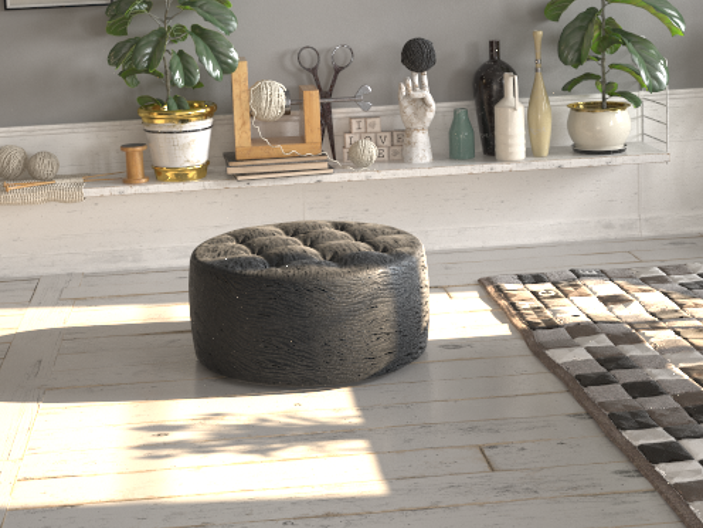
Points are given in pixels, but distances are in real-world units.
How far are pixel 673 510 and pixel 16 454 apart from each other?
159cm

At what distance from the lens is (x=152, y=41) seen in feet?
14.5

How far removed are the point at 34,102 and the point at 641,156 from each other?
2351 mm

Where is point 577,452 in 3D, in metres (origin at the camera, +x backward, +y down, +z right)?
(-3.16, 0.45, 0.55)

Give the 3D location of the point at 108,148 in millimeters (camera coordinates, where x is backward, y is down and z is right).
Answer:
(-4879, -451, -955)

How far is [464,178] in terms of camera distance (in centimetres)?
509

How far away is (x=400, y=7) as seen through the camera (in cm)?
489

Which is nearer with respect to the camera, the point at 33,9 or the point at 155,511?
the point at 155,511

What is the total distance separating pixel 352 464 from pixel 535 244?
2.22 meters

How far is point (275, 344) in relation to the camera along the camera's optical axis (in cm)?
356

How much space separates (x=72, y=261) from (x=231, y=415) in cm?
174

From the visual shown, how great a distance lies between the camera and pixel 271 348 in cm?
357

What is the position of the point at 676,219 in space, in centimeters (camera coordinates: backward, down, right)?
(-523, -19, 133)

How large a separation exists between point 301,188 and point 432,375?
1.51 m

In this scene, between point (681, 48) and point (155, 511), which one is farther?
point (681, 48)

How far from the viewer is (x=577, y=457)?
313cm

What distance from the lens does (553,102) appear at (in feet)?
16.6

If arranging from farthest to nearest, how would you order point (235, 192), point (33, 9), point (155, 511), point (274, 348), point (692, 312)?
point (235, 192), point (33, 9), point (692, 312), point (274, 348), point (155, 511)

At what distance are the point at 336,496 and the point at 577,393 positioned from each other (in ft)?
2.83

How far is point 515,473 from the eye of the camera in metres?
3.05

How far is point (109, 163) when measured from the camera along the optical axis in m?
4.89

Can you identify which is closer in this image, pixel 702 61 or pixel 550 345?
pixel 550 345

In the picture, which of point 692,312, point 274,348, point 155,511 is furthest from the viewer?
point 692,312
